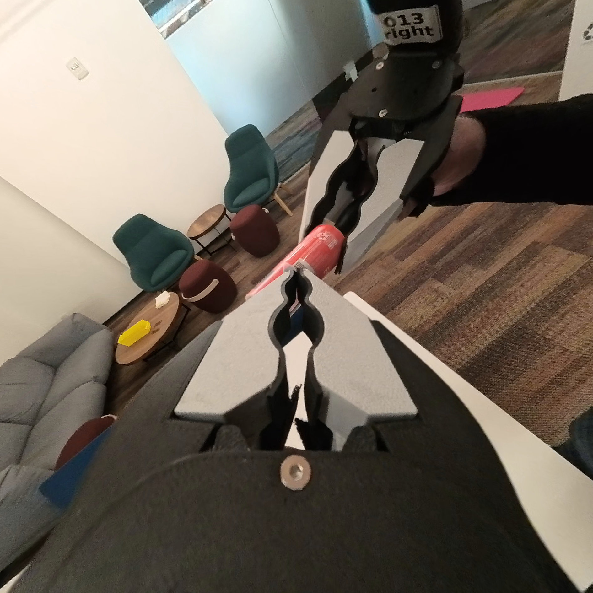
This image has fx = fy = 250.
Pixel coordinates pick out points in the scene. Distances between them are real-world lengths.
What's the straight distance from pixel <30, 172> over to pixel <144, 112>? -> ~1.30 m
Not the pixel distance, the real one: how far is pixel <346, 428> from pixel <315, 407>? -> ~0.01 m
closer one? pixel <315, 407> / pixel <211, 280> -> pixel <315, 407>
